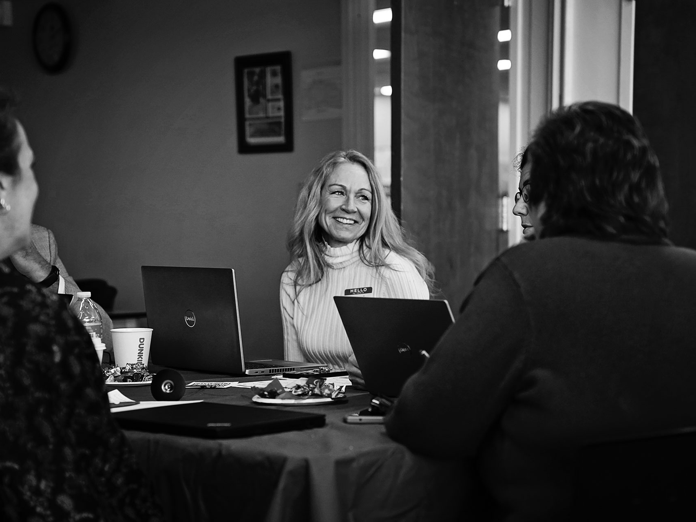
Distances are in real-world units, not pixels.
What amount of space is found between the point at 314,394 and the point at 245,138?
3257mm

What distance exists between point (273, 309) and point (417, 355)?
317cm

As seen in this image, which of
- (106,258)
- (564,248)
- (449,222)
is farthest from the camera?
(106,258)

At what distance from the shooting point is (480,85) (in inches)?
151

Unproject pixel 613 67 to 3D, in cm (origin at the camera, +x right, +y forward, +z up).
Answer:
(115, 358, 84)

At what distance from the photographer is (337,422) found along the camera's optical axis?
157 cm

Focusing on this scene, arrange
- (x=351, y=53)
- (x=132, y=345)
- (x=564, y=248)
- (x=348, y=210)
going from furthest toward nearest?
(x=351, y=53) > (x=348, y=210) > (x=132, y=345) > (x=564, y=248)

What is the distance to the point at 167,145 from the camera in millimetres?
5224

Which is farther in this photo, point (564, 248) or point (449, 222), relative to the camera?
point (449, 222)

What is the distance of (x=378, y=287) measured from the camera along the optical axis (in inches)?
112

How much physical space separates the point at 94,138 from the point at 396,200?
9.89 ft

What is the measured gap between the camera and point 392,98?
10.9 feet

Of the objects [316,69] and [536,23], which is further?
[316,69]

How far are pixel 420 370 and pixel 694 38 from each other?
2.29 metres

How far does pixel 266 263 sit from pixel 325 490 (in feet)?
11.8

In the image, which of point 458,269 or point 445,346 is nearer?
point 445,346

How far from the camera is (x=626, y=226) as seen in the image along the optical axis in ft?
4.30

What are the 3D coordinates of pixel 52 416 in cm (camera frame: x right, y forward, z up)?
(-42, 118, -22)

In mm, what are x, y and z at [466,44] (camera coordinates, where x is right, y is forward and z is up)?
(532, 3738, 976)

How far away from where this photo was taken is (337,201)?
9.72 feet

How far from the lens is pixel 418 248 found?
11.4 ft

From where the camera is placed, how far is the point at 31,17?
5.76 metres

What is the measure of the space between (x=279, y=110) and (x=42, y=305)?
11.9 ft
